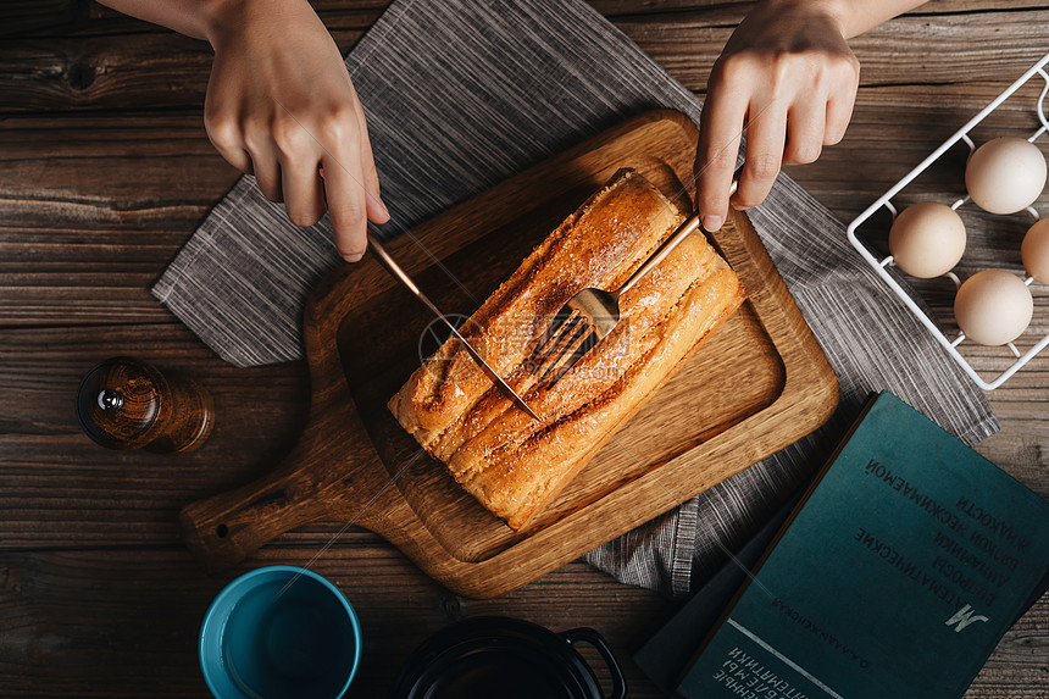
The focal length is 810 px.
The spot at (375, 82) sits 0.50 metres from the camera.
The estimated depth of the spot at (307, 471) from the camera is 0.48 metres.
The camera is separated from the brown egg at (927, 239) by 0.46 metres.
The camera's distance to the baked bread loaf comes out to 0.45 metres.
